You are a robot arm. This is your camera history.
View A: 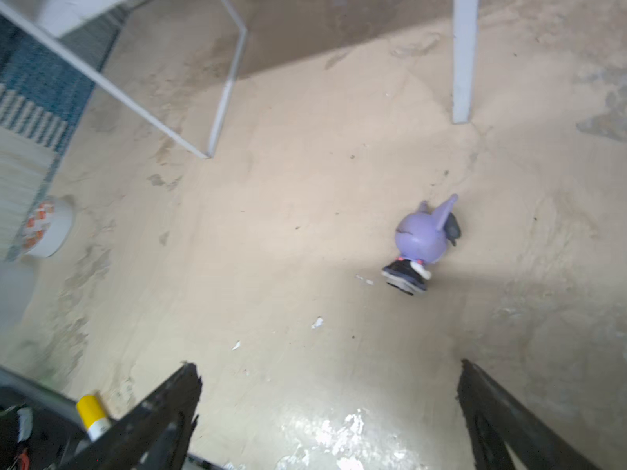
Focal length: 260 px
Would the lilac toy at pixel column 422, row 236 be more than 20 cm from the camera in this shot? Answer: no
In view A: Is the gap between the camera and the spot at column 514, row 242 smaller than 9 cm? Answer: no
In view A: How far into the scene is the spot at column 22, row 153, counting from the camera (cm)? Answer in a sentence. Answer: The camera is 56 cm from the spot at column 22, row 153.
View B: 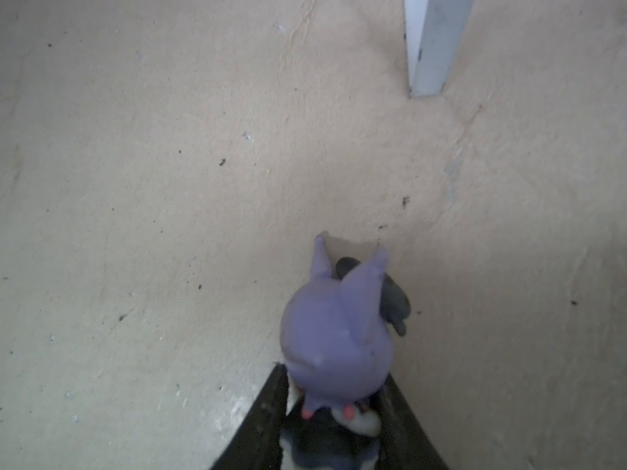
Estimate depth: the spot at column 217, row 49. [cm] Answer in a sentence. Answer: The camera is 13 cm from the spot at column 217, row 49.
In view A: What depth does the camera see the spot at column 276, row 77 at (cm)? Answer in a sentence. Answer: It's about 33 cm away.
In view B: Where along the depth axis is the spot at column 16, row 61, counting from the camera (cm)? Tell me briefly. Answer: About 17 cm.
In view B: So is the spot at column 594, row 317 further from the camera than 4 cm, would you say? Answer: yes
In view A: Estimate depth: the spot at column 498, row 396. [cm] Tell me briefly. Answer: Looks like 7 cm.
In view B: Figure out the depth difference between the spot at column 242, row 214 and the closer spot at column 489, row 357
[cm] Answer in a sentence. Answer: The gap is 3 cm.
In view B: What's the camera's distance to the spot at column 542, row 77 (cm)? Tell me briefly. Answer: Depth: 10 cm.
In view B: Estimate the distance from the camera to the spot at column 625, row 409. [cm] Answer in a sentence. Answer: It's 8 cm away.
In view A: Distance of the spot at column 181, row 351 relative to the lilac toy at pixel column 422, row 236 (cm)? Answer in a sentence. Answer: That's roughly 24 cm.
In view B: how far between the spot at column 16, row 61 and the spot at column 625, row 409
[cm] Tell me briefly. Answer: 32 cm
